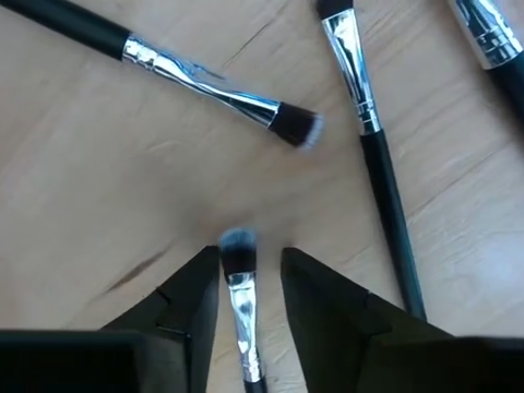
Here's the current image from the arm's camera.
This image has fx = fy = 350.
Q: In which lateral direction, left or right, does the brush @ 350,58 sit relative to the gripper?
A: right
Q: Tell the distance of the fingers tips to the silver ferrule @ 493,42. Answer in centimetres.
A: 8.5 centimetres
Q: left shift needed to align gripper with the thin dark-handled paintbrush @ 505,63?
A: no
